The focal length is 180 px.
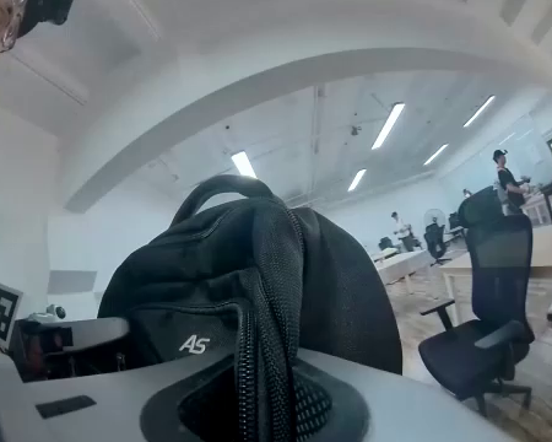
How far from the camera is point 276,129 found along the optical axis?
325.8 cm

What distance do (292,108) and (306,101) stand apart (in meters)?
0.249

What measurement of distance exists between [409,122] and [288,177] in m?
3.578

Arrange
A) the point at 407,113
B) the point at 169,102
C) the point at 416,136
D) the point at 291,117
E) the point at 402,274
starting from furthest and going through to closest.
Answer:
the point at 416,136
the point at 407,113
the point at 291,117
the point at 402,274
the point at 169,102

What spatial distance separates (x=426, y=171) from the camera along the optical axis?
6102 mm

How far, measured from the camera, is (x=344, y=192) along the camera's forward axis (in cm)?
639.6

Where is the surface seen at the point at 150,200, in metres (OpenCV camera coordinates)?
(-1.925, -0.371, 2.544)

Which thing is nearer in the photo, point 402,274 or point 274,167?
point 402,274

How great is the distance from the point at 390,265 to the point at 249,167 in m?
2.526

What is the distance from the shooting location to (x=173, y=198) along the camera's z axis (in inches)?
128.64

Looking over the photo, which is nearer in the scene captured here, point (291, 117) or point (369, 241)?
point (291, 117)

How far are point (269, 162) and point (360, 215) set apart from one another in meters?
3.938

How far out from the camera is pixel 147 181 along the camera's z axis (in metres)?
2.670

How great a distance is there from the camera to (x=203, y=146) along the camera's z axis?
9.251ft

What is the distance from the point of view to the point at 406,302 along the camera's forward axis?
263.1 cm

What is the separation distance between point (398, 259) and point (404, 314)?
0.827 m

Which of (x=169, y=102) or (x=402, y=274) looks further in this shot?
(x=402, y=274)

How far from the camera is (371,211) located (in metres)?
6.257

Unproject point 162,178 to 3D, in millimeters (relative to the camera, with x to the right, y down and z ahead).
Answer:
(-1876, -766, 2823)

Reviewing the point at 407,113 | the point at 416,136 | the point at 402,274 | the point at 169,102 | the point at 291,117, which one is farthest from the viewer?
the point at 416,136

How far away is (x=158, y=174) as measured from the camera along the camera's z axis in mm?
2692

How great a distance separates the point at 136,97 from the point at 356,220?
6.498m

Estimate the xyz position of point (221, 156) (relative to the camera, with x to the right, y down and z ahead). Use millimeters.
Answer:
(-955, -1175, 3240)
